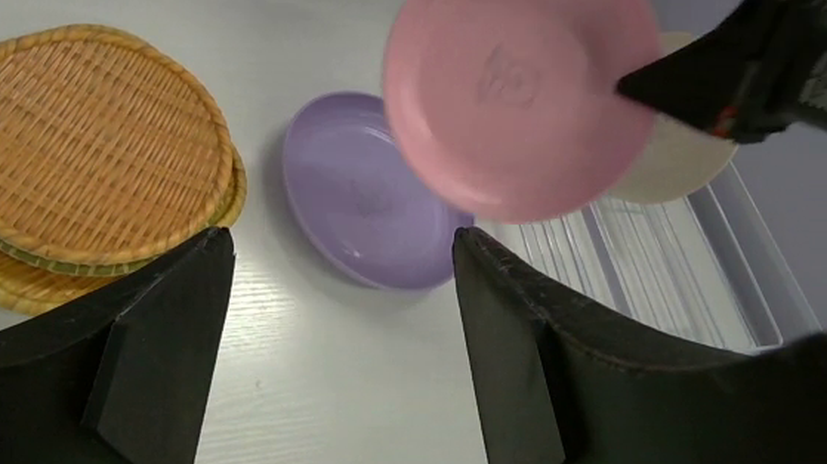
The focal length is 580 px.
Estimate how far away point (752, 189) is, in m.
0.802
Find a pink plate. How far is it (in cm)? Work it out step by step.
Position in the image: (512, 46)
Opposite edges: (384, 61), (614, 86)
Apparent span = √((614 - 384)² + (86 - 61)²) = 231 px
Physical span ≈ 16.3 cm
Depth = focal length × physical span / apparent span = 580 × 16.3 / 231 = 40.9 cm
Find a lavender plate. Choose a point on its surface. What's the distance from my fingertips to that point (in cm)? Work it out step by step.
Where the fingertips would meet: at (340, 236), depth ≈ 14.9 cm
Lavender plate: at (361, 206), depth ≈ 50.6 cm
Ahead = object depth - fingertip depth = 50.6 - 14.9 = 35.7 cm
Right of the fingertips ≈ 0.4 cm
Down from the fingertips ≈ 1.2 cm
Straight-line distance = √(ahead² + right² + down²) = √(35.7² + 0.4² + 1.2²) = 35.7 cm
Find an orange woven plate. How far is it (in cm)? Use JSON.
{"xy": [85, 149], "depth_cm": 38.3}
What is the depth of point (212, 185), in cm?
40.2
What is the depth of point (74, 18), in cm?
45.7
